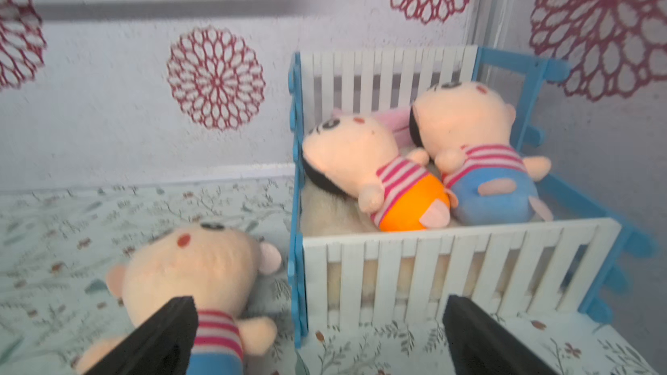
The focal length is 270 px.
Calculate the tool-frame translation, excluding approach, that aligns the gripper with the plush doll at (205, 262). Shift 96 mm left and 85 mm down.
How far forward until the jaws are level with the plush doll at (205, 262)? About 103 mm, forward only.
